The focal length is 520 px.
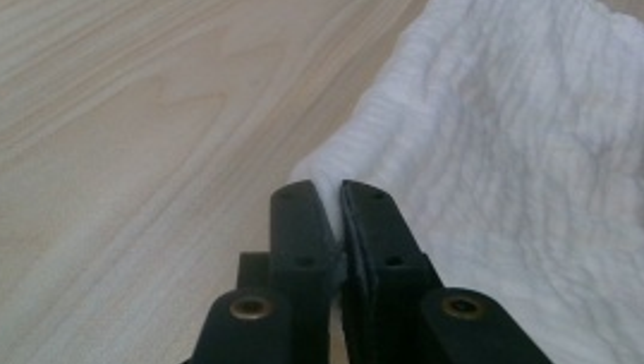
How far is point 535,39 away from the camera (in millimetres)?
241

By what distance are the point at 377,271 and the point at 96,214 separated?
103mm

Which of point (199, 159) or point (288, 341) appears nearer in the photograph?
point (288, 341)

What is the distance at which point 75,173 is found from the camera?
0.153 meters

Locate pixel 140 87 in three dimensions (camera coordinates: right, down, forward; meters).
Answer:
(-0.065, -0.033, 0.180)

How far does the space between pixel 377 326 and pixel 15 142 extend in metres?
0.131

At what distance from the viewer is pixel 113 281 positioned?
0.138 meters

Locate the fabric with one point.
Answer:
[333,202]

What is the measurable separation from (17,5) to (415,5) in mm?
179

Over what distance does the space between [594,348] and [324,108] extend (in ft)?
0.396

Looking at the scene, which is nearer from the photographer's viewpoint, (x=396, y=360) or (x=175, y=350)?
(x=396, y=360)

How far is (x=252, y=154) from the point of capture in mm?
179

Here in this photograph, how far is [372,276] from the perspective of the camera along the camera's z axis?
0.077m

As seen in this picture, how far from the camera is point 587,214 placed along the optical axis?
0.677ft

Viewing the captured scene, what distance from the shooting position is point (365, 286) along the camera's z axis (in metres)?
0.080

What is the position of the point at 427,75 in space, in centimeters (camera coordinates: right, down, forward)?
(3.9, -4.0, 20.0)

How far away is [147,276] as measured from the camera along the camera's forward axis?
142 millimetres

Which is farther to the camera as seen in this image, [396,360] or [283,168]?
[283,168]
